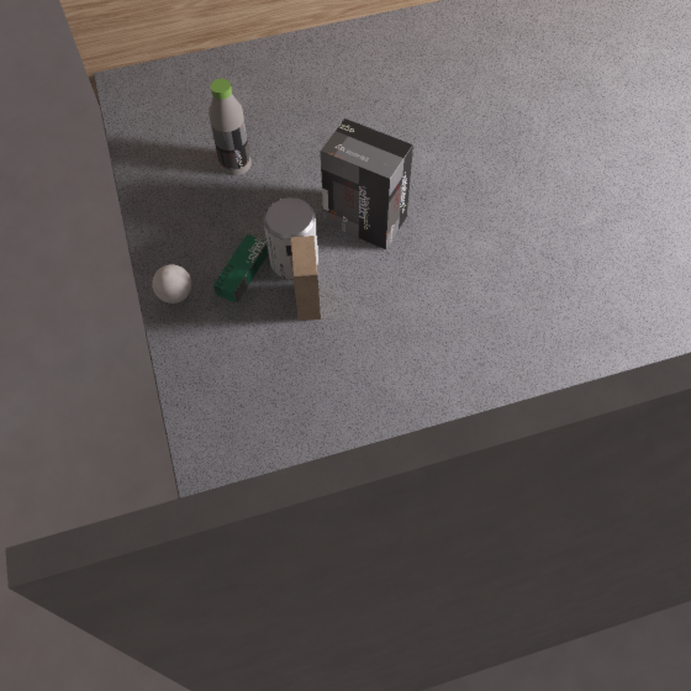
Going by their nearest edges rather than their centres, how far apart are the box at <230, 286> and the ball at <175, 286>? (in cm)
3.2 cm

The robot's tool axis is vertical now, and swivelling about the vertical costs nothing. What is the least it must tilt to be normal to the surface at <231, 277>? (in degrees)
0°

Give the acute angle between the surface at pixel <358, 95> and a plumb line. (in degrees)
90°

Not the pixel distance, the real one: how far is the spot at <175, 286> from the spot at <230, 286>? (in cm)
7.8 cm

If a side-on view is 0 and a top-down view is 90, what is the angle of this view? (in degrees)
61°

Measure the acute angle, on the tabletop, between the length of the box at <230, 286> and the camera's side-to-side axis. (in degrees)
65°

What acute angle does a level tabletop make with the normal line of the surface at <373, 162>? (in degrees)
90°

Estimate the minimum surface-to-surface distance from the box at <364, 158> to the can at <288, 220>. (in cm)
4.9 cm

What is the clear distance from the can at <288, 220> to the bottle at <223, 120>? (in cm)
16.3 cm

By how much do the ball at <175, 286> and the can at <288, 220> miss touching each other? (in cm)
12.1 cm

